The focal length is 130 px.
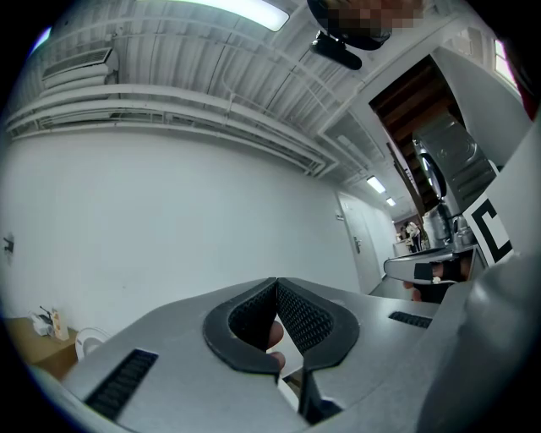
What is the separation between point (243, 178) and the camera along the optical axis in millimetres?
1362

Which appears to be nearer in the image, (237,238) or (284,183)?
(237,238)

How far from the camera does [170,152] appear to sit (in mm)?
1021

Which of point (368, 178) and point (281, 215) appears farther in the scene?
point (368, 178)

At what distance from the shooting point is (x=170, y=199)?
89.5cm

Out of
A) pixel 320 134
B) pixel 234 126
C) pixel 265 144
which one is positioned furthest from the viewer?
pixel 265 144

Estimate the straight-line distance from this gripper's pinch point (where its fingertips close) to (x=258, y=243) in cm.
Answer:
107.0

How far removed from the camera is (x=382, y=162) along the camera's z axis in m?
2.228

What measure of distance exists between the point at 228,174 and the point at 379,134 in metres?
2.413

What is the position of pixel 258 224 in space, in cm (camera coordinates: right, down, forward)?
(-14.3, 8.6, 123.1)

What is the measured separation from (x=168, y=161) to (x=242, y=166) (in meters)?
0.788

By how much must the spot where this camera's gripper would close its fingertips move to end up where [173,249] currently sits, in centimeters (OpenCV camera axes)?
(-73.4, 19.1, 67.4)

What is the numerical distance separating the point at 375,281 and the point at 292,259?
2.254m

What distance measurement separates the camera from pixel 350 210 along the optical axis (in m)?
2.437

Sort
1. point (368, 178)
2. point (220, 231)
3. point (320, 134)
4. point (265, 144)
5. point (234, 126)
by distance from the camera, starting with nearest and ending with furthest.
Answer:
point (220, 231)
point (234, 126)
point (320, 134)
point (265, 144)
point (368, 178)

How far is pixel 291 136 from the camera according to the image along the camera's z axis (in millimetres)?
1418

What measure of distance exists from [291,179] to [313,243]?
0.940 meters

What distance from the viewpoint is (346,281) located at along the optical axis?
1.568 m

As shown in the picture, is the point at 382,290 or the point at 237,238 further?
the point at 382,290

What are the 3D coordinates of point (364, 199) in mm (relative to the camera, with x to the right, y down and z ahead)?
(2708, -489, 3293)

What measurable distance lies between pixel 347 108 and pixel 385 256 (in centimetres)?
361.9

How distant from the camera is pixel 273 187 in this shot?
1.542 meters

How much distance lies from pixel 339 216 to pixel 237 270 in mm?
1894

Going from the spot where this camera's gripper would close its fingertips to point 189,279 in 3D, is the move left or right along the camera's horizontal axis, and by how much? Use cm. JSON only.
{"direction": "left", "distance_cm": 60.0}

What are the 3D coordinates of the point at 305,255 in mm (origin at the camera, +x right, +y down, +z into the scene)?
(366, 451, 1375)

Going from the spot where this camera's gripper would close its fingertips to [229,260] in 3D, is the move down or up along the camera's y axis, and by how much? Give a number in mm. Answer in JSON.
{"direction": "down", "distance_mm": 304}

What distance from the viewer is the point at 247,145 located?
5.293ft
